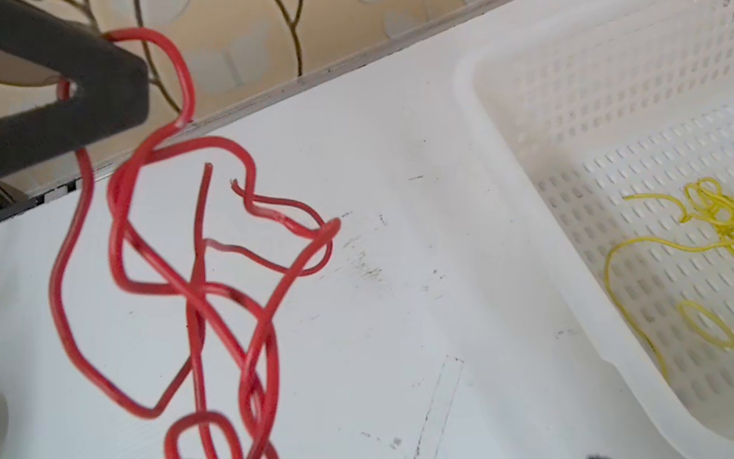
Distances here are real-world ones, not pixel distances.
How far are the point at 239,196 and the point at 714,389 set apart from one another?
0.36m

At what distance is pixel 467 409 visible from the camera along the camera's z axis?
1.066ft

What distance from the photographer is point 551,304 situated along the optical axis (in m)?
0.35

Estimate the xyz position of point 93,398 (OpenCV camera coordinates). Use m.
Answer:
(-0.185, 0.106, 0.376)

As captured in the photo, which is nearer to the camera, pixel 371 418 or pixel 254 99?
pixel 371 418

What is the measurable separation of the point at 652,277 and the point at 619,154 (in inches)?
3.89

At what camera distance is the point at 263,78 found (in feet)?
1.85

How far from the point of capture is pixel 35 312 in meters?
0.42

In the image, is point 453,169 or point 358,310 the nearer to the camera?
point 358,310

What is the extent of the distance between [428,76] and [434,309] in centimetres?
22.1

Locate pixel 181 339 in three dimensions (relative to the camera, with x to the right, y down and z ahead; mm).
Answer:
(-130, 71, 386)

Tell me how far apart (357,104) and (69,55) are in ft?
1.22

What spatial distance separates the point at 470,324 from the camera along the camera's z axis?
352mm

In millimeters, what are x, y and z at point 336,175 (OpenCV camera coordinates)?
(-24, -44, 441)

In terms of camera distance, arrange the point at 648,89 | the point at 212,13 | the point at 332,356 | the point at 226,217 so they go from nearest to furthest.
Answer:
the point at 332,356
the point at 648,89
the point at 226,217
the point at 212,13

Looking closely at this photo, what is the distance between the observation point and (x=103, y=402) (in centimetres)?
37.3

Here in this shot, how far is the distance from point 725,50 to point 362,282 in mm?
320

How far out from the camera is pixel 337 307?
1.238ft

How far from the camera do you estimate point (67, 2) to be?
17.37 inches

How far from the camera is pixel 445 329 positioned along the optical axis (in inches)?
13.91

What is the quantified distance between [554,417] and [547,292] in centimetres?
7.6

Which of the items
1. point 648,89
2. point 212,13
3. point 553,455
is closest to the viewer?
point 553,455
